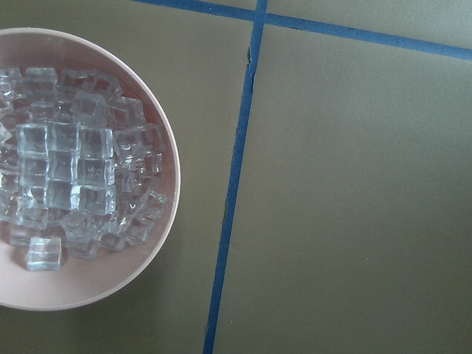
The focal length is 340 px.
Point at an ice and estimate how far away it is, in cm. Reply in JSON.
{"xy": [45, 250], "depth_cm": 29.2}
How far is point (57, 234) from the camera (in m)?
0.30
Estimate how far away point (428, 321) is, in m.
0.37
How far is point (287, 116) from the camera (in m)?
0.34
